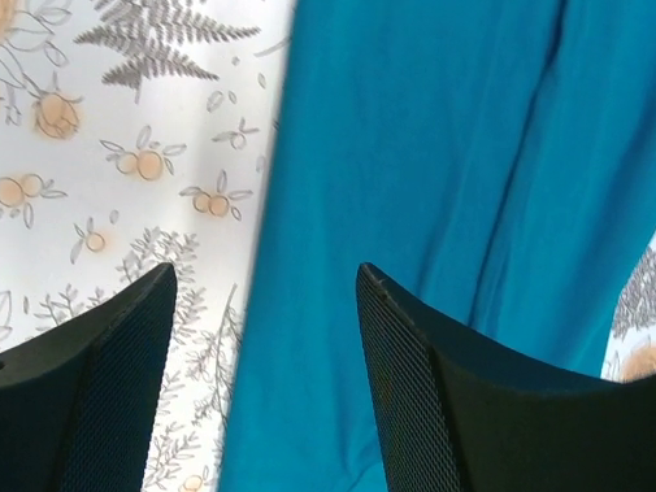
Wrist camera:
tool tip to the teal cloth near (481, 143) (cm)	16.3
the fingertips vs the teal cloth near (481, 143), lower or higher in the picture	lower
